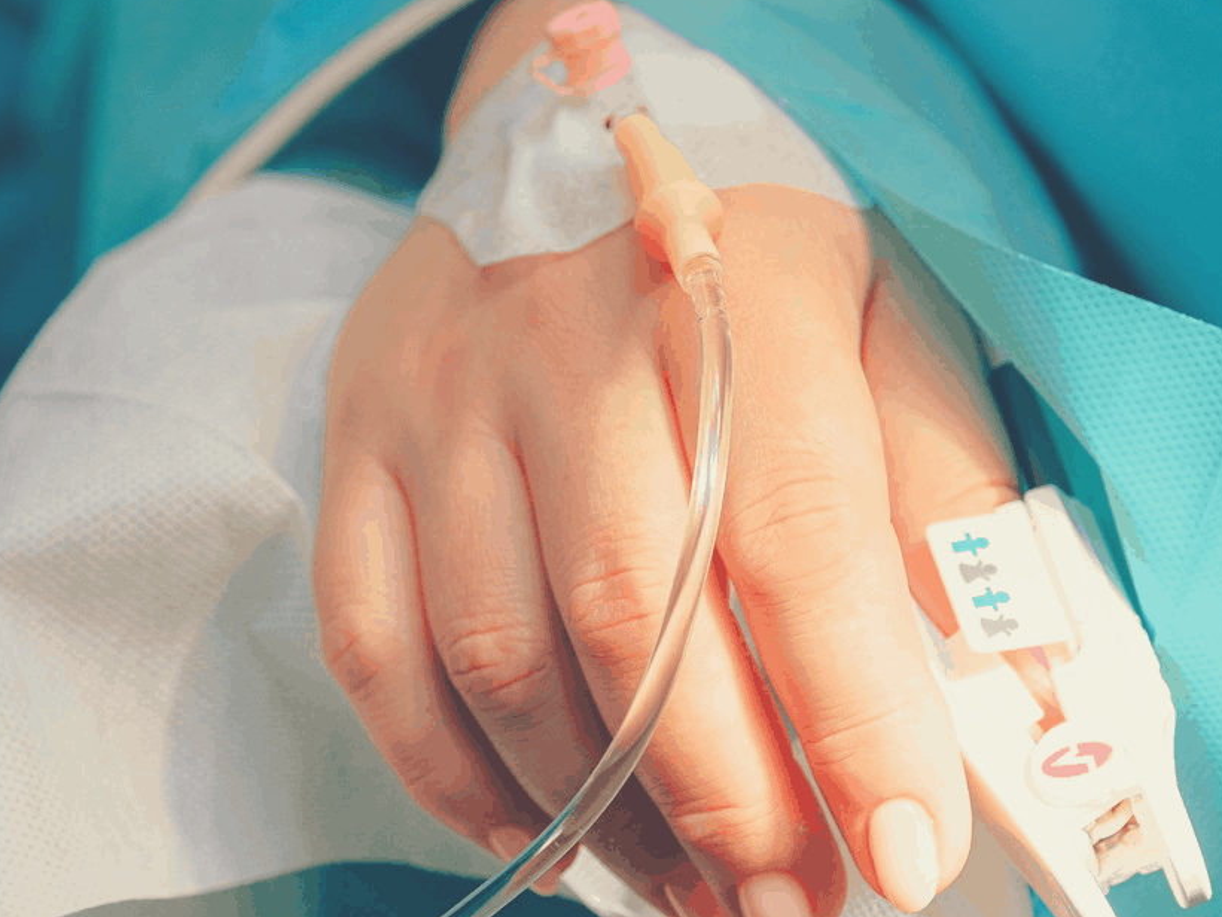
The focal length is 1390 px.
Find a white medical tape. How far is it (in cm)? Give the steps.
Location: (576, 158)
Edges: (420, 198), (785, 112)
Span in the image = sqrt((785 - 420)^2 + (198 - 112)^2) = 375 px
Actual span: about 6.5 cm
Distance from the camera = focal length * actual span / span in the image = 1390 * 6.5 / 375 = 24.1 cm
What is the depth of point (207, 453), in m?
0.243
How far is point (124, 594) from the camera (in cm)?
24.2
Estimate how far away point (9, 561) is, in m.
0.240
